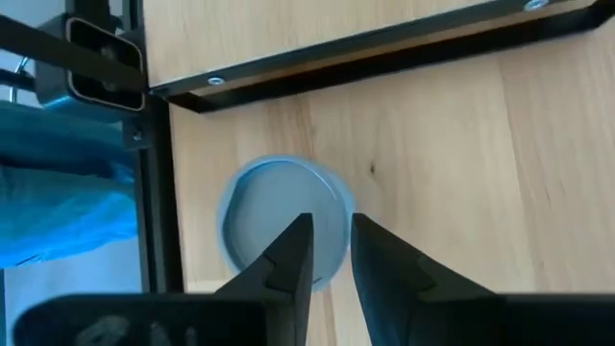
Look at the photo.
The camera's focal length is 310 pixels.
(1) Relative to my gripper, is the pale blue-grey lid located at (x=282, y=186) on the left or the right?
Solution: left
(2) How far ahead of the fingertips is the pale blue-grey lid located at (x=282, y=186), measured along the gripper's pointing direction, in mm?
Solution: 33
